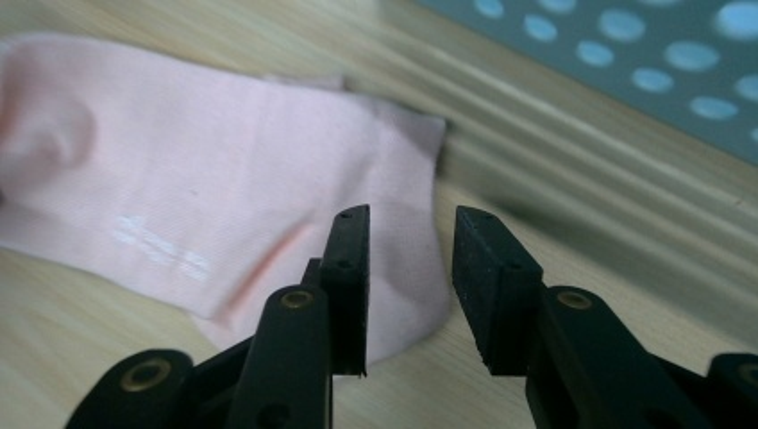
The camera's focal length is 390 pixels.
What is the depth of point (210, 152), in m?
0.140
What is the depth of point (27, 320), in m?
0.154
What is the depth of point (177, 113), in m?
0.143
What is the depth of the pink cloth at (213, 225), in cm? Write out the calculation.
True size ≈ 8.9 cm
Opposite edges: (194, 317), (245, 77)
Size in pixels = sqrt((245 - 194)^2 + (317 - 77)^2) = 245 px
Distance = focal length * true size / size in pixels = 390 * 8.9 / 245 = 14.2 cm
